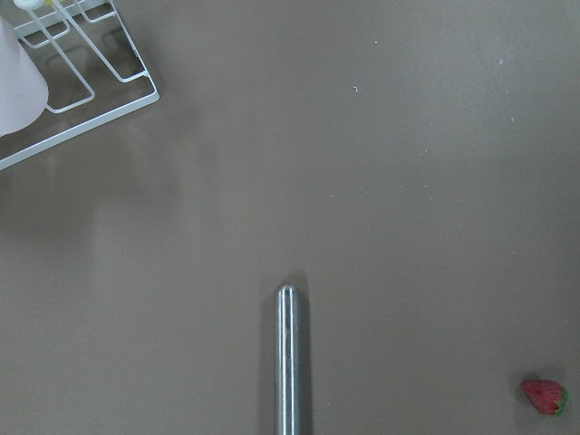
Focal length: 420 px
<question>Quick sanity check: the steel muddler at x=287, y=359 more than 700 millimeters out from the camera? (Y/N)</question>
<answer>N.</answer>
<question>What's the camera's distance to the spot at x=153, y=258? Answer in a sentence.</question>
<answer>The distance between the lens and the spot at x=153, y=258 is 406 millimeters.</answer>
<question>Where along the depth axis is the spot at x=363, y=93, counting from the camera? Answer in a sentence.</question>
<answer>Relative to the camera, the spot at x=363, y=93 sits at a depth of 460 millimeters.</answer>
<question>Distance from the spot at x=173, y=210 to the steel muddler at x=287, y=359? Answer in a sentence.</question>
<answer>The vector from the steel muddler at x=287, y=359 to the spot at x=173, y=210 has a length of 180 millimeters.</answer>
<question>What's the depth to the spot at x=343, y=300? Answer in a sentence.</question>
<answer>From the viewpoint of this photo, the spot at x=343, y=300 is 411 millimeters away.</answer>
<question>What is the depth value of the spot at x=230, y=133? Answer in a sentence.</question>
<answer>Relative to the camera, the spot at x=230, y=133 sits at a depth of 438 millimeters.</answer>
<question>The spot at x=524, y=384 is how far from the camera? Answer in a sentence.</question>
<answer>Measured from the camera, the spot at x=524, y=384 is 404 millimeters away.</answer>
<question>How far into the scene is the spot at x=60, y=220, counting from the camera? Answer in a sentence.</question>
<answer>Along the camera's viewing axis, the spot at x=60, y=220 is 406 millimeters out.</answer>
